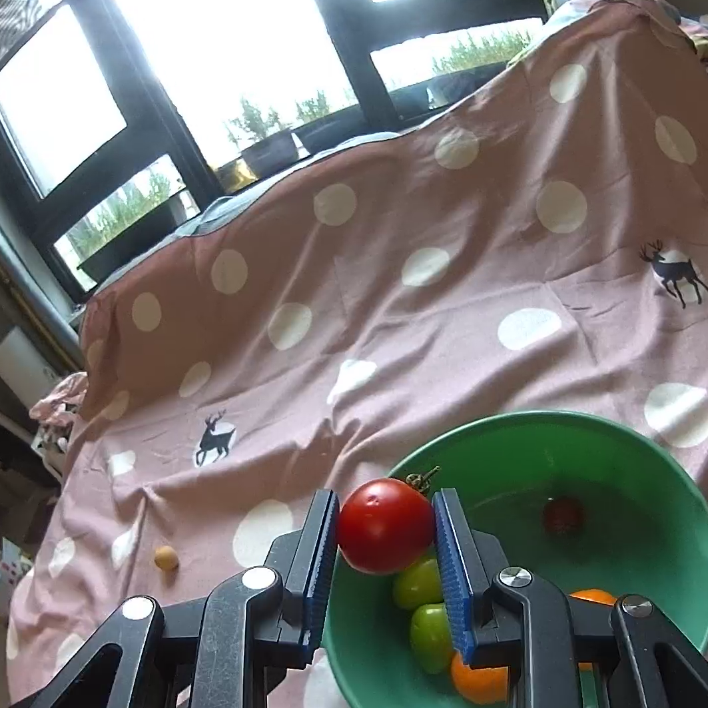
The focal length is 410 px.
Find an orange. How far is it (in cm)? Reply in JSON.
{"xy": [479, 685], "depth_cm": 17.3}
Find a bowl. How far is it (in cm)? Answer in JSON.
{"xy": [649, 537], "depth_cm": 20.2}
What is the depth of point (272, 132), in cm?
108.1
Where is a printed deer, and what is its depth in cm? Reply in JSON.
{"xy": [671, 273], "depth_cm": 35.9}
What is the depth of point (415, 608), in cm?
23.3
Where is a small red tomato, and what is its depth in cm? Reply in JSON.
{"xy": [386, 528], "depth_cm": 11.1}
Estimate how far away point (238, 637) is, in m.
0.061
